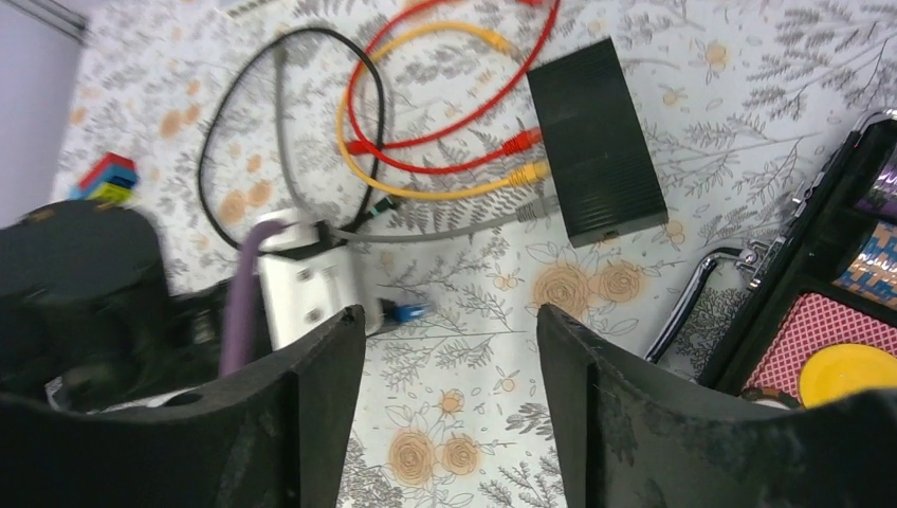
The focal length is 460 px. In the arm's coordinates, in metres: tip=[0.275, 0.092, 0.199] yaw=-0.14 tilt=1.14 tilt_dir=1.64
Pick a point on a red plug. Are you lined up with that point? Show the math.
Red plug: at (528, 138)
Spot straight below the gripper: (567, 340)
Error right in the image: about -0.019 m
Error up in the image: about 0.154 m
Image right, in the arm's axes = (cos(yaw), sin(yaw)) = (cos(-0.14), sin(-0.14)) = (0.990, -0.140)
Image up, in the arm's axes = (-sin(yaw), cos(yaw)) = (0.140, 0.990)
Move = error right * image right + error up * image up = -0.019 * (0.990, -0.140) + 0.154 * (0.140, 0.990) = (0.003, 0.155) m
New position = tip + move = (0.275, 0.092) + (0.003, 0.155) = (0.278, 0.247) m
Distance to move = sqrt(0.003^2 + 0.155^2) = 0.155 m
Lined up (within 0.02 m)? 0.155 >= 0.02, so no
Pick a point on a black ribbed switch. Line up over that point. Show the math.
Black ribbed switch: at (596, 148)
Spot straight below the gripper: (567, 340)
Error right in the image: about 0.031 m
Error up in the image: about 0.131 m
Image right, in the arm's axes = (cos(yaw), sin(yaw)) = (cos(-0.14), sin(-0.14)) = (0.990, -0.140)
Image up, in the arm's axes = (-sin(yaw), cos(yaw)) = (0.140, 0.990)
Move = error right * image right + error up * image up = 0.031 * (0.990, -0.140) + 0.131 * (0.140, 0.990) = (0.049, 0.125) m
New position = tip + move = (0.275, 0.092) + (0.049, 0.125) = (0.324, 0.217) m
Distance to move = sqrt(0.049^2 + 0.125^2) = 0.134 m
Lined up before the move (within 0.02 m)? 0.134 >= 0.02, so no
